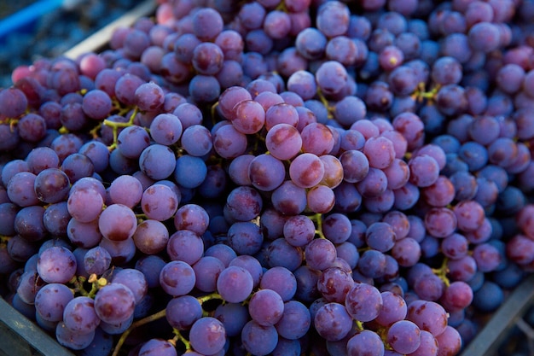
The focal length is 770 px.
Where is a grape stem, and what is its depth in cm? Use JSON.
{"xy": [119, 125], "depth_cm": 43.5}
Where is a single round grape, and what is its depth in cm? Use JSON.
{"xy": [114, 303], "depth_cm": 35.6}
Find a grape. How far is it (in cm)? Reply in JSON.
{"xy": [333, 322], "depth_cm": 37.6}
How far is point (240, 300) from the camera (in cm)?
37.6
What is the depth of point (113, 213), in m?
0.376
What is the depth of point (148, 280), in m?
0.387
